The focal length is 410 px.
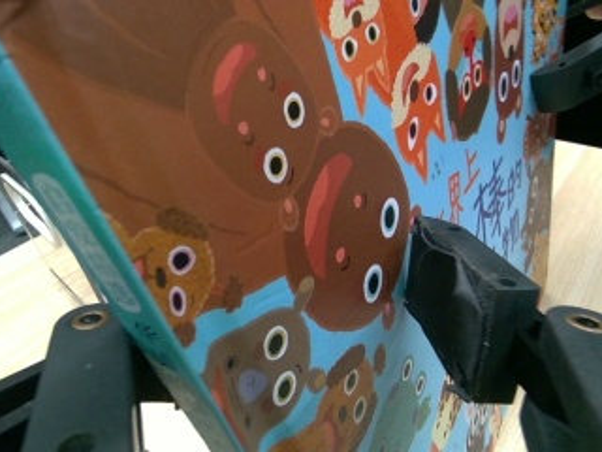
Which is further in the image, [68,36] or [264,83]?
[264,83]

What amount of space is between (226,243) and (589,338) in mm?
58

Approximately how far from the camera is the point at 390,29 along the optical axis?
0.09m

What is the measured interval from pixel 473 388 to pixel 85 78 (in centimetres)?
7.9

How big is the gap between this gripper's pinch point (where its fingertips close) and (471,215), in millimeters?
70

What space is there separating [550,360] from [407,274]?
40 mm

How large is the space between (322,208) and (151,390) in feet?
0.15

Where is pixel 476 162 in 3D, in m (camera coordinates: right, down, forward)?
(0.063, -0.023, 0.151)

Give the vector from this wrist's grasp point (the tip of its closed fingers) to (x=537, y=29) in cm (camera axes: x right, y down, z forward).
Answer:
(10.5, -9.8, 7.9)

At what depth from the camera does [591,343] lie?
6.4cm

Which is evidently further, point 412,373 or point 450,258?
point 412,373

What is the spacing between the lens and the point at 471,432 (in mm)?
185

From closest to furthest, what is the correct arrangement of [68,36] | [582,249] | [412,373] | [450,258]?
1. [68,36]
2. [450,258]
3. [412,373]
4. [582,249]

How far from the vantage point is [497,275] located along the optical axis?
76 mm

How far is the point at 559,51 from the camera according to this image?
8.88 inches

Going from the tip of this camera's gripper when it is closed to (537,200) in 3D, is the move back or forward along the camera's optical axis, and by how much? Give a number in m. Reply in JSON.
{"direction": "forward", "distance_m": 0.117}

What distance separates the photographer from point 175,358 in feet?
0.19

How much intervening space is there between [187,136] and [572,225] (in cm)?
41.7

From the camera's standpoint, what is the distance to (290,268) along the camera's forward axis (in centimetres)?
7.1

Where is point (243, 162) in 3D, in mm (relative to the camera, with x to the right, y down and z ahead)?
(-9, -10, 62)

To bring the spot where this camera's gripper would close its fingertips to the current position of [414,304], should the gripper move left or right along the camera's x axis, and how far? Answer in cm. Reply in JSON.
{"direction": "right", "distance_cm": 2.4}

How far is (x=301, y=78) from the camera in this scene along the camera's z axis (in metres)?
0.07

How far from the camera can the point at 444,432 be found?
0.506 ft

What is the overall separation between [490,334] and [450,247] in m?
0.02

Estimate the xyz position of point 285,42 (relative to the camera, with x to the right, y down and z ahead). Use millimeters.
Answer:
(-3, -30, 66)

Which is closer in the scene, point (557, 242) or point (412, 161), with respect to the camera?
point (412, 161)

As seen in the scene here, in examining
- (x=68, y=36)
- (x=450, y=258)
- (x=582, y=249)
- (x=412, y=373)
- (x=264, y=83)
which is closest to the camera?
(x=68, y=36)
